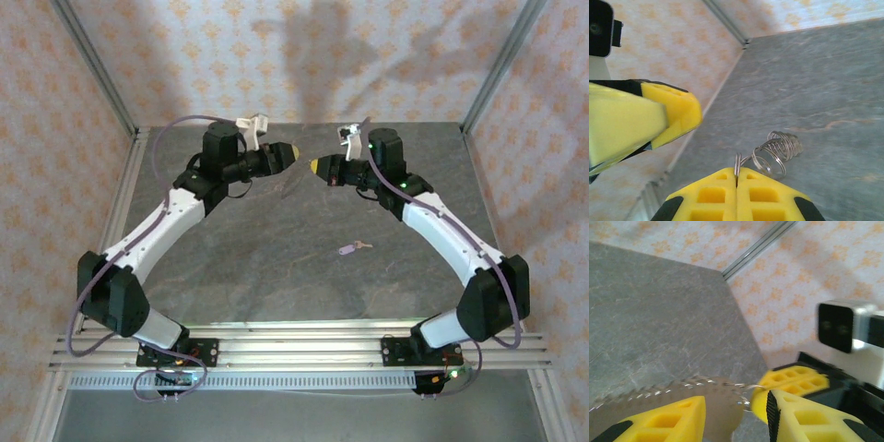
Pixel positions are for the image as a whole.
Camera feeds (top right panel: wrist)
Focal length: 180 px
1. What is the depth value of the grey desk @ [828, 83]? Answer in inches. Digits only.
16.1
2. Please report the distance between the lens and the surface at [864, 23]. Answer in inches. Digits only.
16.8
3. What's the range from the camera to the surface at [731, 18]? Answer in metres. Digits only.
0.738
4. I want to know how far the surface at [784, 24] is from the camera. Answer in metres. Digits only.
0.603
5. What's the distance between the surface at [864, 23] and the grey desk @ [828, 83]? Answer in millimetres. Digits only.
175
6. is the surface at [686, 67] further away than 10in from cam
yes
